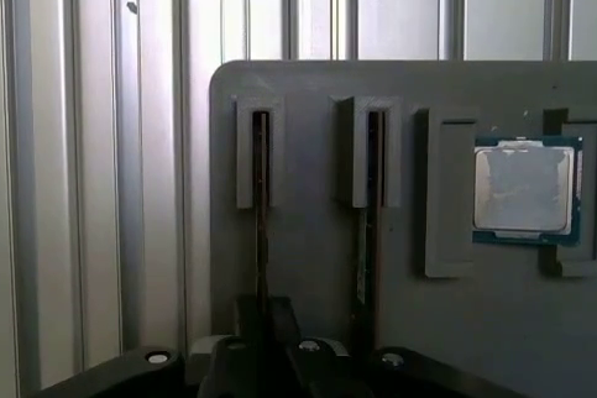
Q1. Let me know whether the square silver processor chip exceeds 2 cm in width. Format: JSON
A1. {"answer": true}

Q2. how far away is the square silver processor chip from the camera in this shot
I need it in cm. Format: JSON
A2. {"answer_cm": 16.4}

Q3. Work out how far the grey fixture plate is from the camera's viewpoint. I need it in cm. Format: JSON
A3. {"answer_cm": 17.6}

